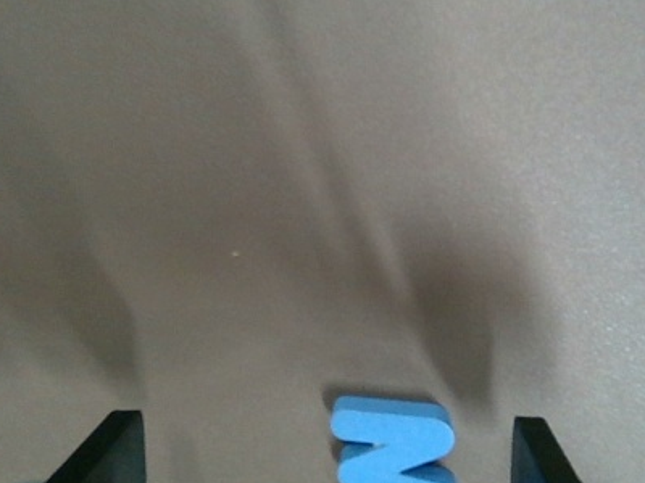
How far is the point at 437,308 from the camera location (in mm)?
158

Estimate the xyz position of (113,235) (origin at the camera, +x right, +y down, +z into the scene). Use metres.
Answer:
(-0.054, -0.002, 0.167)

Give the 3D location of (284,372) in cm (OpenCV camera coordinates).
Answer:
(-1.0, 3.5, 17.0)

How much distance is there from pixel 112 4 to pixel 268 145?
50 millimetres

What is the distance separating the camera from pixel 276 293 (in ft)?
0.539

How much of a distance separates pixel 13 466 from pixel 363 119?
143mm

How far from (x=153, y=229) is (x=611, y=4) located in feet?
0.405

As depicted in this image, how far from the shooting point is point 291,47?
147 mm

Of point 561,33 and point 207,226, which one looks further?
point 207,226

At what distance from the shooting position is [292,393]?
0.171 metres

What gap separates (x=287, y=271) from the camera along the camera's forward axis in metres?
0.162

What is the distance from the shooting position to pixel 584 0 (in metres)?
0.134

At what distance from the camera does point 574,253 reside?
5.89 inches

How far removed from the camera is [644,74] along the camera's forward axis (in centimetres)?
13.6

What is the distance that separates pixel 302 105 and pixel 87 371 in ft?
0.312

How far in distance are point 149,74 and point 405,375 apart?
0.100 meters

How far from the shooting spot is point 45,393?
0.183 metres

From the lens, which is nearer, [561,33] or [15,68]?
[561,33]

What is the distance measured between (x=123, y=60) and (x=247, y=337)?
0.252 ft

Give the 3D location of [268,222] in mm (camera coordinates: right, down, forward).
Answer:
(-13, -5, 160)

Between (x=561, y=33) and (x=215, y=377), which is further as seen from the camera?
(x=215, y=377)
